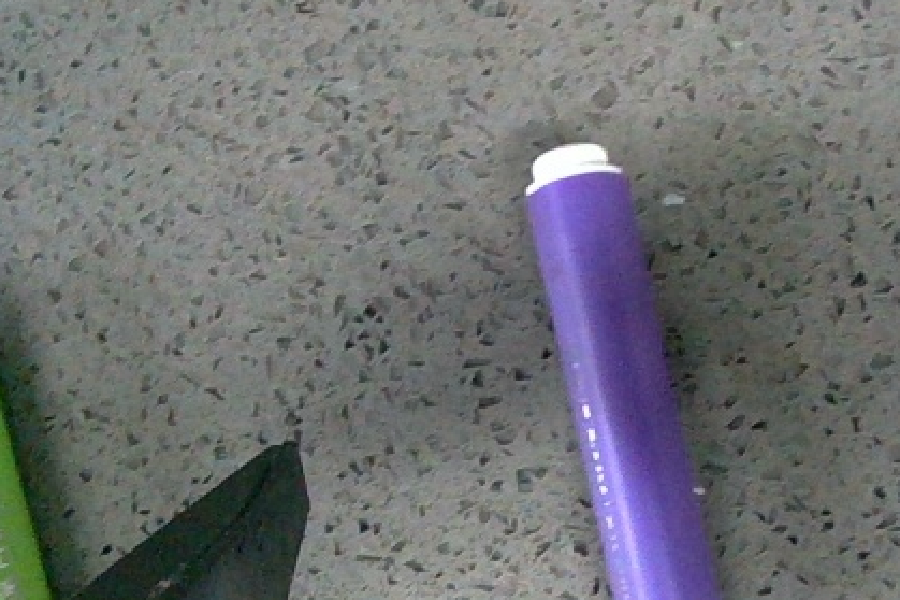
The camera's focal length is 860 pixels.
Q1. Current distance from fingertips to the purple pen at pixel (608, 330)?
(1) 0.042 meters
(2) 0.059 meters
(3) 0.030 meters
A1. 3

